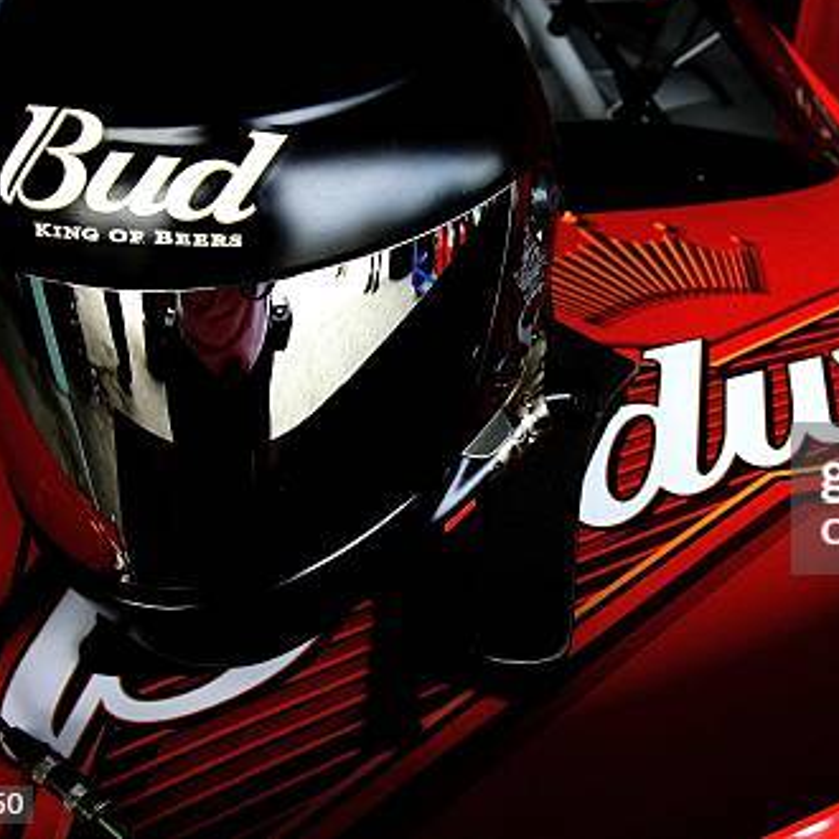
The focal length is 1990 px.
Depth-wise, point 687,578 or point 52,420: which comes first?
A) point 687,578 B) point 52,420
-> B) point 52,420
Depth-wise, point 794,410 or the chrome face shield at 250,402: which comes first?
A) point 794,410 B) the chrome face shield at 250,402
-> B) the chrome face shield at 250,402
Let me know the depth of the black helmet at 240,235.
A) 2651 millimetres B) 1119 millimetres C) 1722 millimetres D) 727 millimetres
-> D) 727 millimetres
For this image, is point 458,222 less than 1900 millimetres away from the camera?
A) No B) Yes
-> B) Yes
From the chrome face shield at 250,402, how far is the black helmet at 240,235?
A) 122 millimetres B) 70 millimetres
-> B) 70 millimetres
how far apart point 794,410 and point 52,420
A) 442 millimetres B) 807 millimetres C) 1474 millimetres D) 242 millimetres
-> A) 442 millimetres
